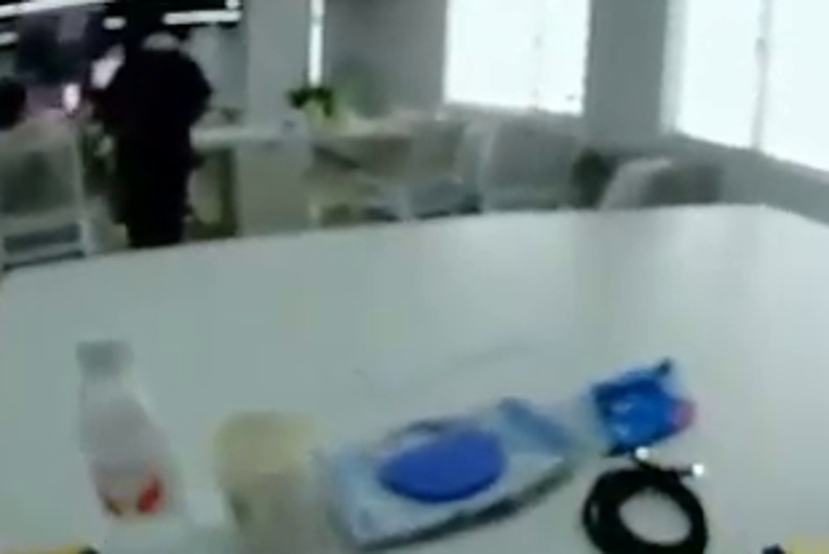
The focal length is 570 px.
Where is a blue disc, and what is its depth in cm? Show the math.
Location: (442, 461)
Edge pixels: (378, 463), (504, 463)
Span in the image = 504 - 378 = 126 px
Real span ≈ 10.2 cm
Distance = focal length · real span / span in the image = 570 · 10.2 / 126 = 46.1 cm
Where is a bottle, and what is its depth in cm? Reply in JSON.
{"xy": [127, 450], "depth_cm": 28.0}
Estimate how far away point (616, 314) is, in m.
0.797
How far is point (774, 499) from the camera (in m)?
0.414
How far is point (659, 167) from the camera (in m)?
1.556
